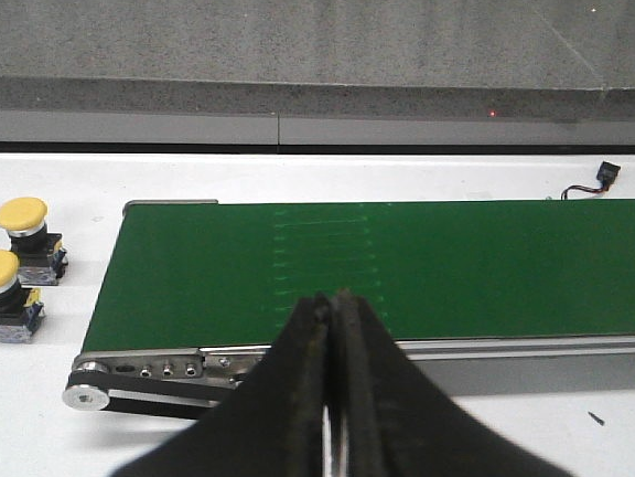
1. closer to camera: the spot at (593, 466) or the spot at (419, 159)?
spot at (593, 466)
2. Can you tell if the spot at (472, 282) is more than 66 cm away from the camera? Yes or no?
no
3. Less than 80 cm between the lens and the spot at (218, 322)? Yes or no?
yes
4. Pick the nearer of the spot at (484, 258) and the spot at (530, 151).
spot at (484, 258)
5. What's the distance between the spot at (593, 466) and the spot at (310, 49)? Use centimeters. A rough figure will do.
51
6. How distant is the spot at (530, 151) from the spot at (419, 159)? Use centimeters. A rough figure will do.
15
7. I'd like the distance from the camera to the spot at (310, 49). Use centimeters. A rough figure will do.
65
